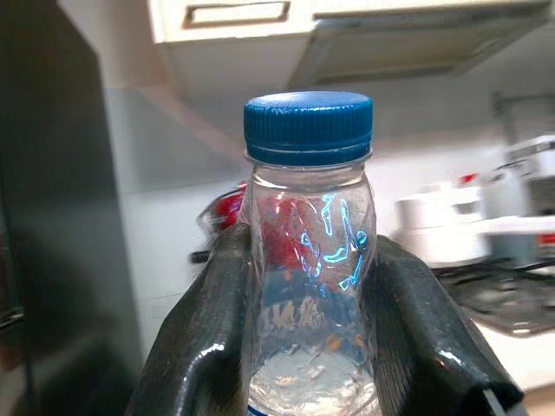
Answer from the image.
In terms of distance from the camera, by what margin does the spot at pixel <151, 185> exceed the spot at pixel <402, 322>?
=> Looks like 82.0 centimetres.
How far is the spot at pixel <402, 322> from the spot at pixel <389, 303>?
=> Around 0.8 centimetres.
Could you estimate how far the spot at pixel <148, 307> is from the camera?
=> It's roughly 88.0 centimetres from the lens.
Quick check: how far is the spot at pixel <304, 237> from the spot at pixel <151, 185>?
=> 86.9 centimetres or so.
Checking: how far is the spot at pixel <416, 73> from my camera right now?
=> Approximately 97.5 centimetres.
